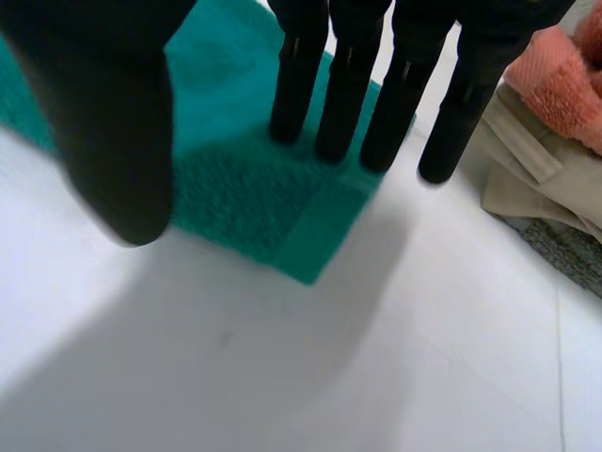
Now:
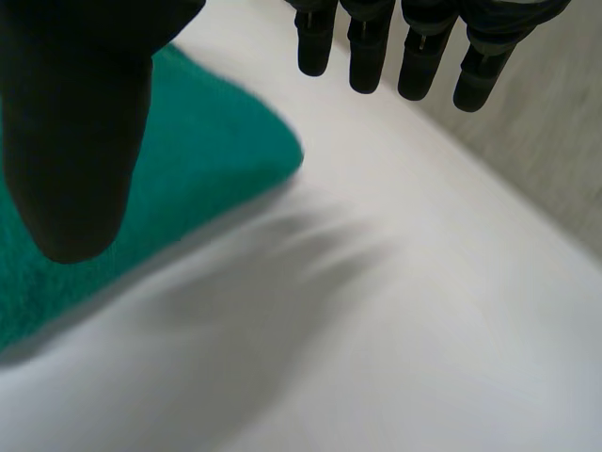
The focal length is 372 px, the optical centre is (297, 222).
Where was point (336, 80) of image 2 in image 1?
out of view
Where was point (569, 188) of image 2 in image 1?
out of view
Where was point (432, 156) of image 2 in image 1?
out of view
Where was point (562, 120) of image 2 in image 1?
out of view
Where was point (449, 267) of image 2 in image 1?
out of view
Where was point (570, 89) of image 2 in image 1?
out of view
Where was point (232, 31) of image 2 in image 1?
out of view
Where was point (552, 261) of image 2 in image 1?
out of view
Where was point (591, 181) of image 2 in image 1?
out of view
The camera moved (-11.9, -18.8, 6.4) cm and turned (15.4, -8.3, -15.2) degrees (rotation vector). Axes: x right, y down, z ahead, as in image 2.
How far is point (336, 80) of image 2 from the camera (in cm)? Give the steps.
In image 1: out of view, so can't triangulate
Depth ~ 54.9 cm
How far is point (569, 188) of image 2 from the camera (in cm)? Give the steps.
In image 1: out of view, so can't triangulate
Depth ~ 52.7 cm
